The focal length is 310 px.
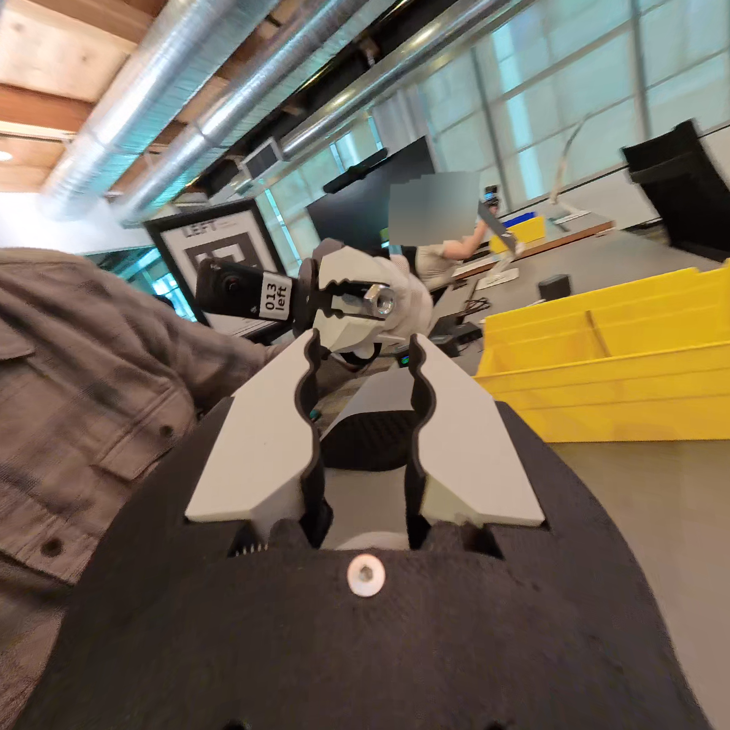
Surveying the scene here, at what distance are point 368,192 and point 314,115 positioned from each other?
1.402m

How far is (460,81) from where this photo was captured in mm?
4044

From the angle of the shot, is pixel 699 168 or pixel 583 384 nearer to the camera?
pixel 583 384

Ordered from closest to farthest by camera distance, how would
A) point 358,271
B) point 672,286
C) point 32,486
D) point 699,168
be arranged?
point 358,271, point 32,486, point 672,286, point 699,168

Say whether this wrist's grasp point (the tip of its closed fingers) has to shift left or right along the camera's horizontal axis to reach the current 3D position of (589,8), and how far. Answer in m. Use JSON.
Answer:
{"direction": "right", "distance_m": 2.472}

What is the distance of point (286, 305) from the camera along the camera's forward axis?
292 mm

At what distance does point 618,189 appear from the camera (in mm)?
3830

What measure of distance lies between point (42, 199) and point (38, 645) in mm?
4782

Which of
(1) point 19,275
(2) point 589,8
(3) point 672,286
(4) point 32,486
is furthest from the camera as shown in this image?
(2) point 589,8

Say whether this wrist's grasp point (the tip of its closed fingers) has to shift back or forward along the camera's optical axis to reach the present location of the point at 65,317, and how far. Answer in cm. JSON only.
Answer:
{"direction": "forward", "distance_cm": 15.1}

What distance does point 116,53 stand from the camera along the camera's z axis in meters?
2.558

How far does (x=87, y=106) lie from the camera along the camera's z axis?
114.24 inches

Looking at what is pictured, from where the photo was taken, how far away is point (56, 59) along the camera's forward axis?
94.21 inches

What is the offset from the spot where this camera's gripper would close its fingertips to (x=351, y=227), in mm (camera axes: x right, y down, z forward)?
(-168, -1687, 3650)

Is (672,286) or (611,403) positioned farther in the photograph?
(672,286)

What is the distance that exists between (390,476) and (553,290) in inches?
29.90

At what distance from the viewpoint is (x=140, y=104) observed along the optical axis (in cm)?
247.4

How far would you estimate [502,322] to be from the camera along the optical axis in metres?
0.495

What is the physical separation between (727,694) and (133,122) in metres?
3.939

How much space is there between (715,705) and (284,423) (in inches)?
10.10

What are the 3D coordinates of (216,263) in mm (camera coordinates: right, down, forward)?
(-116, -79, 239)

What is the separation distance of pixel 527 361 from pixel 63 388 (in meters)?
0.580

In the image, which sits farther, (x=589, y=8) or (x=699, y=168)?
(x=589, y=8)

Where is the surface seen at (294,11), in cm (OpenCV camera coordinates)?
(-62.1, -311.0, 269.5)

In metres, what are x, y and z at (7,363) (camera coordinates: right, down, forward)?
(-0.297, -0.001, 0.254)

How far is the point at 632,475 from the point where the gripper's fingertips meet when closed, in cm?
29.0

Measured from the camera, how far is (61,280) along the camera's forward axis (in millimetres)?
319
